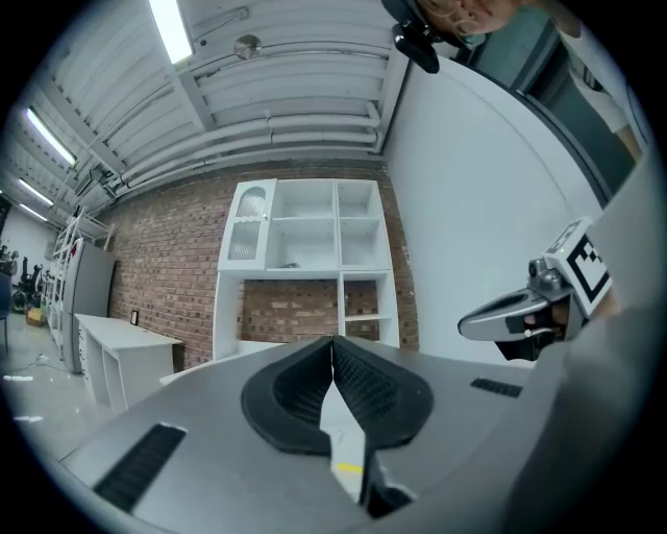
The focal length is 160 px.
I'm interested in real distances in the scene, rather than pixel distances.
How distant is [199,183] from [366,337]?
2293mm

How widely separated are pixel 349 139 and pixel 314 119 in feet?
1.237

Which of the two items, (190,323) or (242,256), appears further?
(190,323)

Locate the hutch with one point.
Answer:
(306, 266)

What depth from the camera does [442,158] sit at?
748 mm

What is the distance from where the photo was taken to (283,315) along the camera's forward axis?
1056 mm

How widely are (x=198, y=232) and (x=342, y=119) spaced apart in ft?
5.378

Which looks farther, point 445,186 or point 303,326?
point 303,326

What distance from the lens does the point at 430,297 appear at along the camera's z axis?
963 millimetres

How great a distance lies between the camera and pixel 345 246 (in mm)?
1151

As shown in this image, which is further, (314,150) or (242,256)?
(314,150)

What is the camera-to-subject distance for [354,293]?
44.35 inches

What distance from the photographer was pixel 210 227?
1208 millimetres

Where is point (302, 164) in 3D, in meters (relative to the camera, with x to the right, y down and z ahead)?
(-0.312, -1.044, 1.474)

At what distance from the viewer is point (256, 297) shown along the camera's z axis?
3.533 ft

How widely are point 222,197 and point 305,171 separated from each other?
87.7 centimetres

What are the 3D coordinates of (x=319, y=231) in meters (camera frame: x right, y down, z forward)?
(-0.092, -0.230, 1.084)

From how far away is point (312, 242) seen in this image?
1.146m
